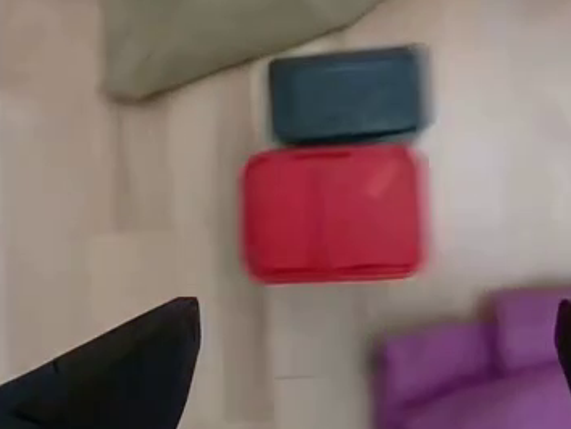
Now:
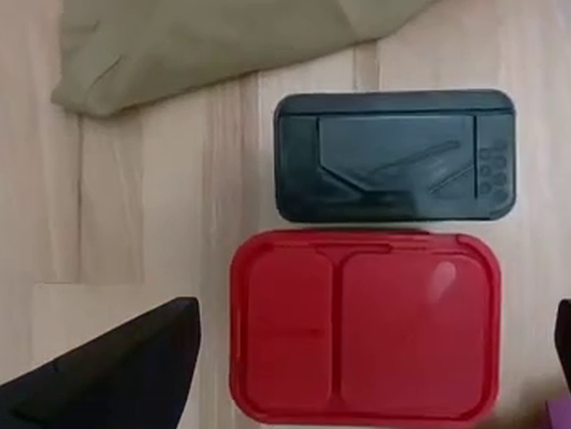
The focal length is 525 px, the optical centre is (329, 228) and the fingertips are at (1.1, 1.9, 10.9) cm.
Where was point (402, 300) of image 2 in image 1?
[357, 188]
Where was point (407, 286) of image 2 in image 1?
[360, 178]
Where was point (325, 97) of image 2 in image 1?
[299, 59]
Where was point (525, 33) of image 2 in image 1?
[461, 15]
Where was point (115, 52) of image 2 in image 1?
[145, 50]
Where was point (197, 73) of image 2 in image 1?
[208, 61]
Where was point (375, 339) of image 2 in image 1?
[341, 217]
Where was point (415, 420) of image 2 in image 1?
[373, 272]
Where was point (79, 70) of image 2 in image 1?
[119, 66]
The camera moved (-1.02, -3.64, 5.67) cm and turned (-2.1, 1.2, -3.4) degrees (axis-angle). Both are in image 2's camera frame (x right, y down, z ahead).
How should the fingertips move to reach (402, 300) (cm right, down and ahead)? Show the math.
Match in image 1: (357, 188)
Lens distortion: small
With the camera's turn undone = (357, 188) rotated by (2.1, -1.2, 3.4) degrees = (349, 170)
Shift in y = 170 − 300 = -130 px
Pixels from centre = 170 − 228 = -58 px
Depth = (focal length × move down − pixels from centre × move ahead) / shift = (525 × (-3.64) − (-58) × 5.67) / (-130) = (-1911 − (-328.86)) / (-130) = -1582.14 / (-130) = 12.2 cm
Right of the camera = (x − centre x) × depth / focal length = (402 − 329) × 12.2 / 525 = 1.7 cm
Down from the camera = (y − centre y) × depth / focal length = (300 − 228) × 12.2 / 525 = 1.7 cm
From the fingertips = (right, down, depth) − fingertips = (1.7, 1.7, 12.2) − (1.1, 1.9, 10.9) = (0.6, -0.2, 1.3) cm
Between the fingers? maybe
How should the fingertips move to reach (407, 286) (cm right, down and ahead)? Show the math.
Match in image 1: (360, 178)
Lens distortion: small
With the camera's turn undone = (360, 178) rotated by (2.1, -1.2, 3.4) degrees = (353, 160)
Shift in y = 160 − 286 = -126 px
Pixels from centre = 160 − 228 = -68 px
Depth = (focal length × move down − pixels from centre × move ahead) / shift = (525 × (-3.64) − (-68) × 5.67) / (-126) = (-1911 − (-385.56)) / (-126) = -1525.44 / (-126) = 12.1 cm
Right of the camera = (x − centre x) × depth / focal length = (407 − 329) × 12.1 / 525 = 1.8 cm
Down from the camera = (y − centre y) × depth / focal length = (286 − 228) × 12.1 / 525 = 1.3 cm
From the fingertips = (right, down, depth) − fingertips = (1.8, 1.3, 12.1) − (1.1, 1.9, 10.9) = (0.7, -0.6, 1.2) cm
Between the fingers? maybe
